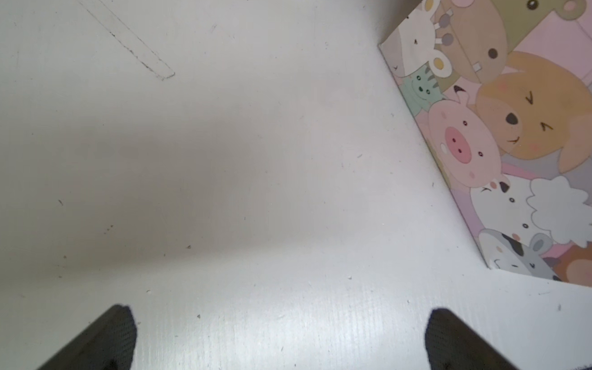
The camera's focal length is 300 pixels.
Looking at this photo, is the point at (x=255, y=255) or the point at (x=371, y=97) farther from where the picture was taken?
the point at (x=371, y=97)
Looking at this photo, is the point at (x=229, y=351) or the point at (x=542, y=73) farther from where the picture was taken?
the point at (x=229, y=351)
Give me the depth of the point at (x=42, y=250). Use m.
0.193 meters
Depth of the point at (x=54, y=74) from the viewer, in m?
0.201 meters
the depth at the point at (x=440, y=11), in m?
0.201 meters
